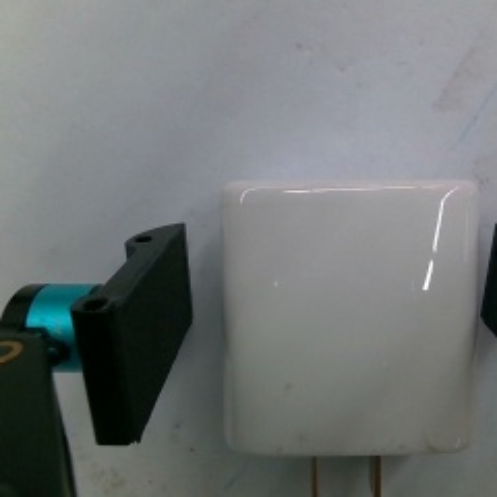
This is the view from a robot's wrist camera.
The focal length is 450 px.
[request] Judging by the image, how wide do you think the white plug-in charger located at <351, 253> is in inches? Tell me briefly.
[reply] The width of the white plug-in charger located at <351, 253> is 1.7 inches.
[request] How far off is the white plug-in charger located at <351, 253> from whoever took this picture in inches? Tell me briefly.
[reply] The white plug-in charger located at <351, 253> has a depth from the camera of 3.1 inches.
